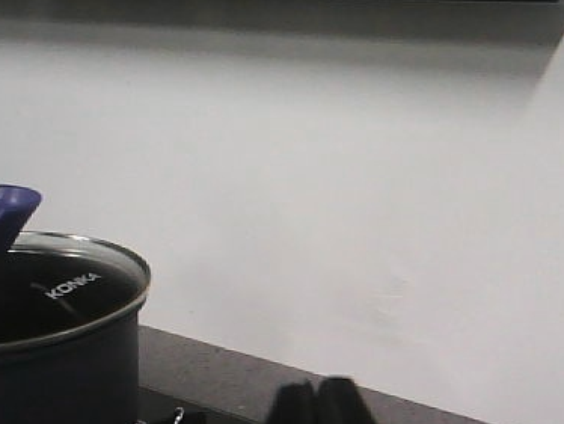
- sensor-to-pixel <187, 243> distance: 65.8 cm.
- Euclidean distance pixel <128, 11> to pixel <183, 423>: 36.7 cm.
- pixel <128, 11> camera range: 64.5 cm.
- dist pixel <204, 294> to pixel <409, 355>: 19.5 cm.
